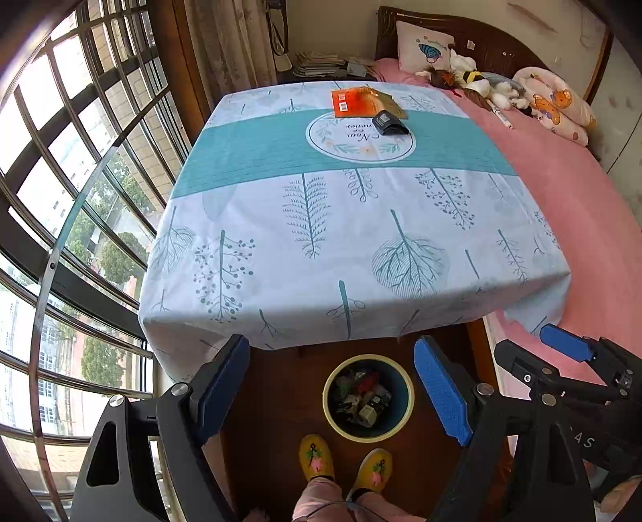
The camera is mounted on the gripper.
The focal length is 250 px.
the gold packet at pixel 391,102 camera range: 45.1 cm.
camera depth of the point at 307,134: 39.4 cm.
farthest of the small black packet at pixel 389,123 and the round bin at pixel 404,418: The round bin.
